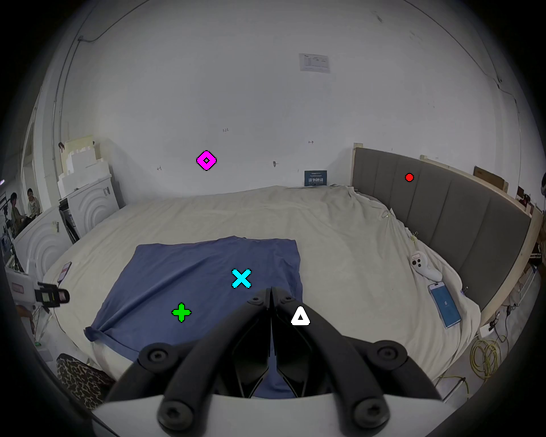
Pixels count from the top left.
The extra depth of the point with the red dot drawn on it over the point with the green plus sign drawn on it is 18 centimetres.
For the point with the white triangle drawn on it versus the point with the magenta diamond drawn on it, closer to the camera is the point with the white triangle drawn on it.
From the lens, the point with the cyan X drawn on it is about 41 centimetres away.
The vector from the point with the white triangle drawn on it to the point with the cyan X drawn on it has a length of 37 centimetres.
